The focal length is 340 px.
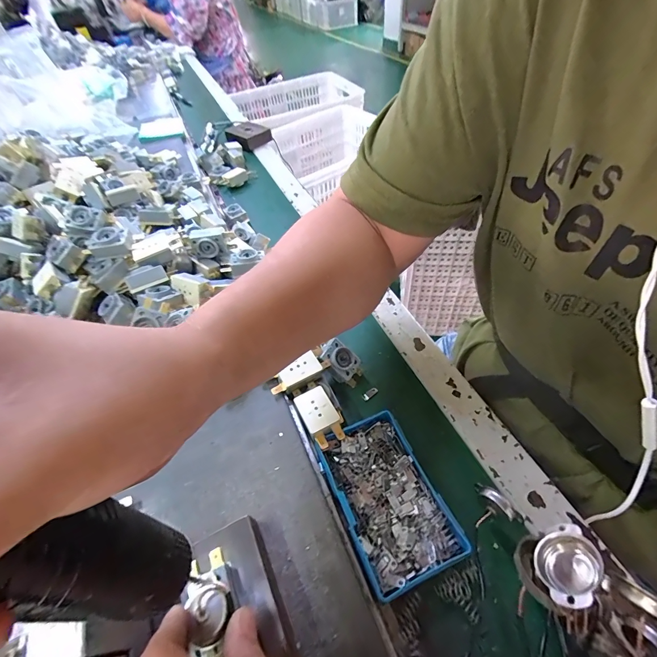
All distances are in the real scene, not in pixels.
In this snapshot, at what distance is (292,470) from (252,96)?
5.318 feet

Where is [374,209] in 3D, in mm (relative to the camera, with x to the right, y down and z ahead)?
(35, -91, 258)

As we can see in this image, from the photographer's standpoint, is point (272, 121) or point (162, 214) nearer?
point (162, 214)

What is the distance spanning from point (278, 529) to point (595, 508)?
0.806 ft

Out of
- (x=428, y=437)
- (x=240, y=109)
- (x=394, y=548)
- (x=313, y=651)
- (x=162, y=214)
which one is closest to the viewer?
(x=313, y=651)

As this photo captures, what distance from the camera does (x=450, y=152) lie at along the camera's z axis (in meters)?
0.219

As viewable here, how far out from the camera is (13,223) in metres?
0.378

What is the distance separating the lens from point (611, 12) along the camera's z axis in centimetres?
15.1

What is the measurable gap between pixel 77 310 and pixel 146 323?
0.085 metres

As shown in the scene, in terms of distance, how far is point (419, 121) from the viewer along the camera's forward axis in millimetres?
222

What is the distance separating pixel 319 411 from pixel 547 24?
27.7 cm

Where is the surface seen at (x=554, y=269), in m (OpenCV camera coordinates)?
(0.150, -0.039, 0.224)

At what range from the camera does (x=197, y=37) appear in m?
1.453

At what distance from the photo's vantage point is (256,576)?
20.3 centimetres

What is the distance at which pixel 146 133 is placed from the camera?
707 mm

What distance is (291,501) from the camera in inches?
9.82

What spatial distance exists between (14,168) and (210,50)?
146.8 cm

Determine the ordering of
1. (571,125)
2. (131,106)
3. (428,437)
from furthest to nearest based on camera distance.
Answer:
(131,106), (428,437), (571,125)

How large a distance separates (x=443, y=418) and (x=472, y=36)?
0.277 m

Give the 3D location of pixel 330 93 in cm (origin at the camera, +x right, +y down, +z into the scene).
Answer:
(0.9, -103.0, 148.4)

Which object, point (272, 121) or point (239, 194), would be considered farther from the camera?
point (272, 121)

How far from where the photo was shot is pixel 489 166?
0.737 ft

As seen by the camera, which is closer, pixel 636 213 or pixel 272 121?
pixel 636 213
